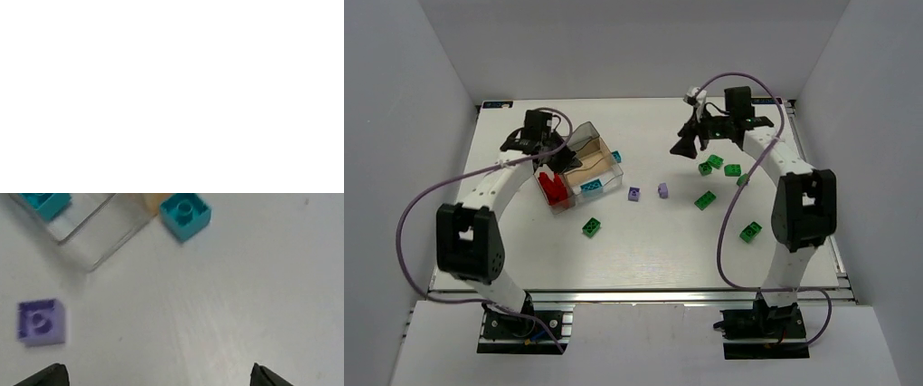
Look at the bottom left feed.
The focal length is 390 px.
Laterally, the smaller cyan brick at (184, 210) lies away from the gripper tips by thirteen millimetres to the right.
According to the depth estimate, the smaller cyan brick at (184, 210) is three hundred twenty-six millimetres from the camera.
